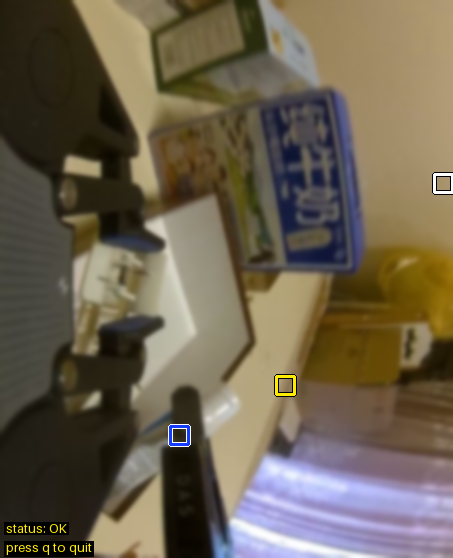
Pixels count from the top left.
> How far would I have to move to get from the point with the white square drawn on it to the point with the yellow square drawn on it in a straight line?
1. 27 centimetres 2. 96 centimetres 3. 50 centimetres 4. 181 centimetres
2
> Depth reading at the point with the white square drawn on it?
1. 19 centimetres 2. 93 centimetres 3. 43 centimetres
2
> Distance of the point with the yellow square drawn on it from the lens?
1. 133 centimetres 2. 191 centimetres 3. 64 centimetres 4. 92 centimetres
4
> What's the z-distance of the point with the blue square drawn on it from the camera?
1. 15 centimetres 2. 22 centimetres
1
